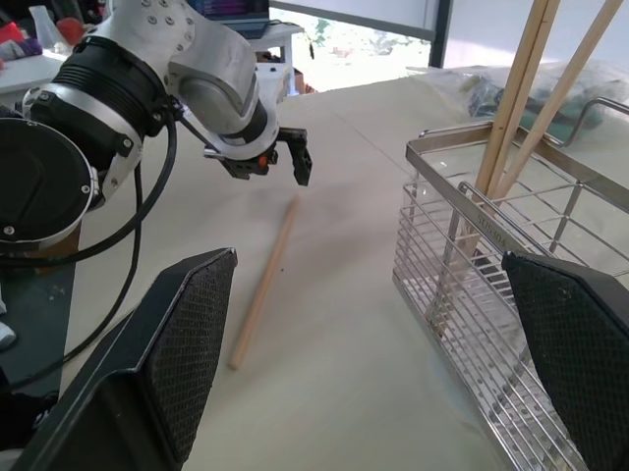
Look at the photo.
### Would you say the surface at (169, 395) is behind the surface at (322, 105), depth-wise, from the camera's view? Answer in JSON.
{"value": false}

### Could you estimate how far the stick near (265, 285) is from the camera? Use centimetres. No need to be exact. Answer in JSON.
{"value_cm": 35}

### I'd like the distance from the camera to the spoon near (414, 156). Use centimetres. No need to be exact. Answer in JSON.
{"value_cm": null}

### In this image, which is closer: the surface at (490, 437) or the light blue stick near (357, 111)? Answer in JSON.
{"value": null}

